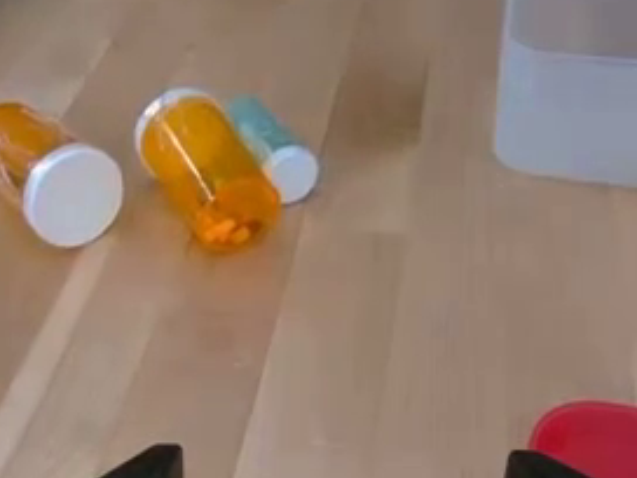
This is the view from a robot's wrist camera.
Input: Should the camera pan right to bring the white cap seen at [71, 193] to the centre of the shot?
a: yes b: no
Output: b
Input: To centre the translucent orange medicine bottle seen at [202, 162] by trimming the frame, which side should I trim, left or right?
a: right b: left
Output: a
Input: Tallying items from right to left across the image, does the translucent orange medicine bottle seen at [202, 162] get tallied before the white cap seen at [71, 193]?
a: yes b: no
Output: a
